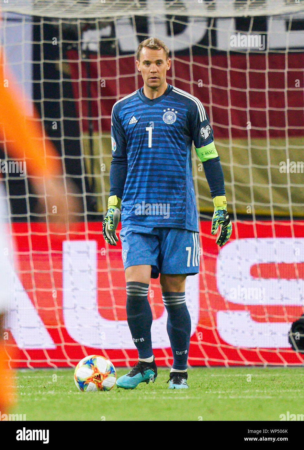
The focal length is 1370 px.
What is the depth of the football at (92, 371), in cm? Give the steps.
Endpoints: (74, 373), (116, 373)
True size ≈ 23.1 cm
Apparent size = 116 - 74 = 42 px
Distance = focal length · true size / apparent size = 1370 · 23.1 / 42 = 753.5 cm
